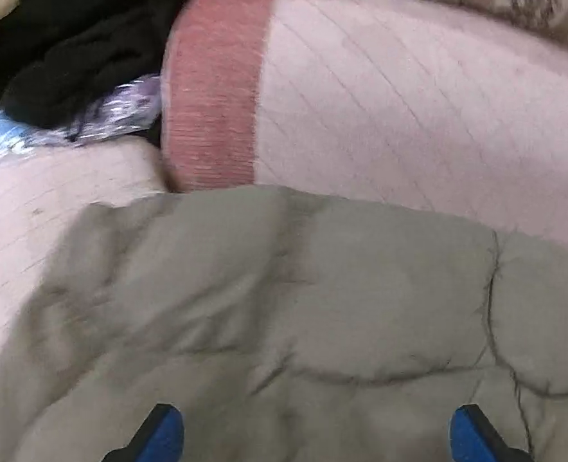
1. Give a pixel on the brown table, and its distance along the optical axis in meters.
no brown table visible
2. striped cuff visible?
nope
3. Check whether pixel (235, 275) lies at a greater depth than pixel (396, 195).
nope
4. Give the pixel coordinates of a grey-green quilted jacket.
(332, 322)
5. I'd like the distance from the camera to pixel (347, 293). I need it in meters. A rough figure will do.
0.16
